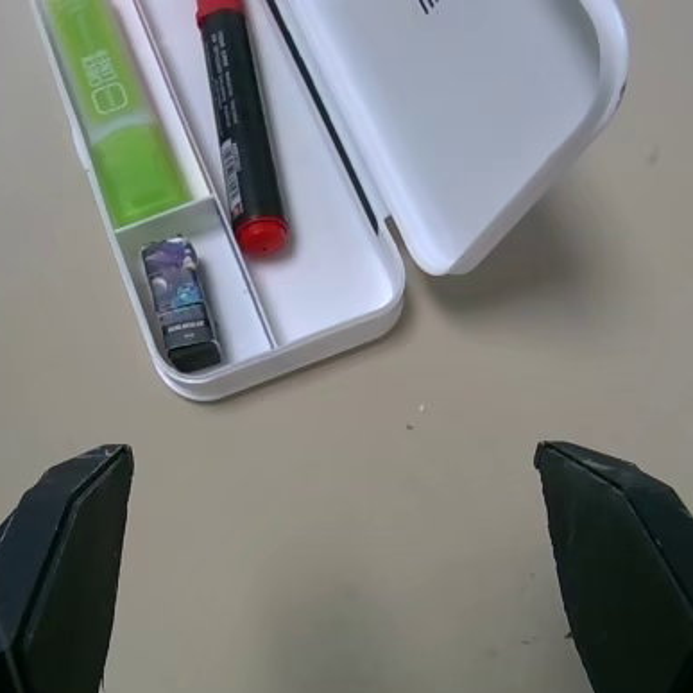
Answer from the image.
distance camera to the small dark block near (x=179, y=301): 227 millimeters
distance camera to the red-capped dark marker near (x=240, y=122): 242 millimeters
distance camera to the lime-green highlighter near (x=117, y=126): 248 millimeters
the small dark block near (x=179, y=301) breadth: 17 millimeters
